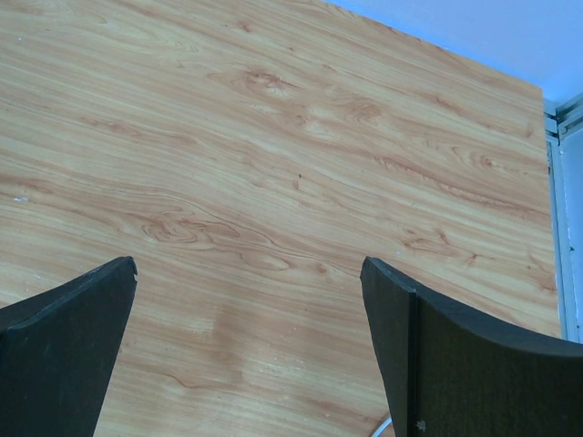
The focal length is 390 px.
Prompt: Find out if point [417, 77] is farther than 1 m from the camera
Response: nope

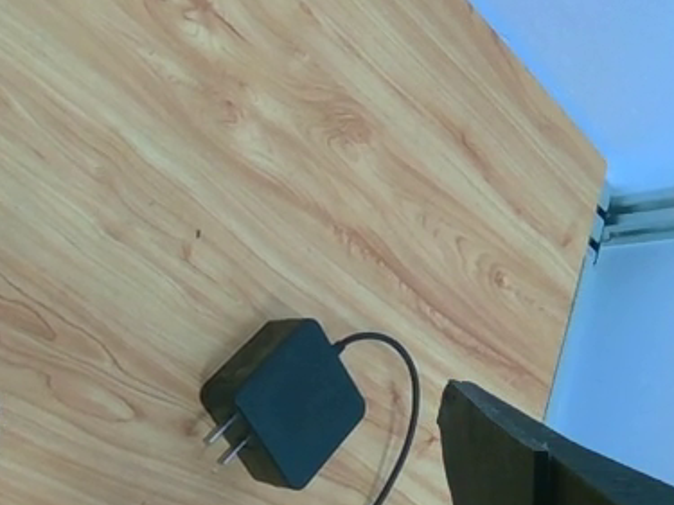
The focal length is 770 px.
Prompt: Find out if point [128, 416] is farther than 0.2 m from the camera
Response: yep

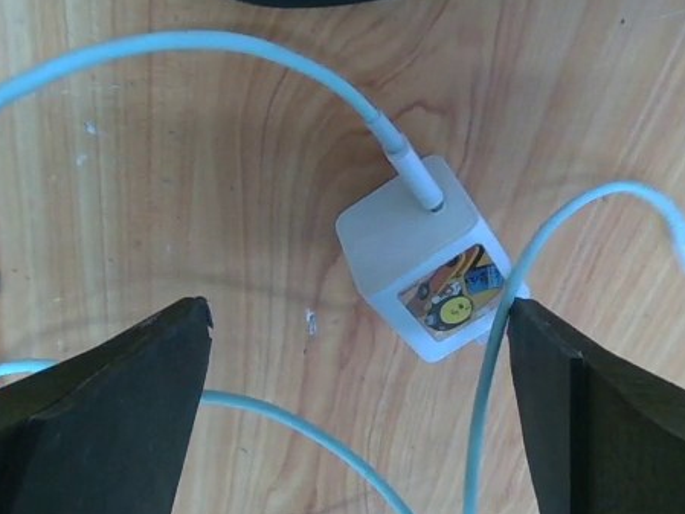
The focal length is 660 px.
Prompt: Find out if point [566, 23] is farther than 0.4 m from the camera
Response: nope

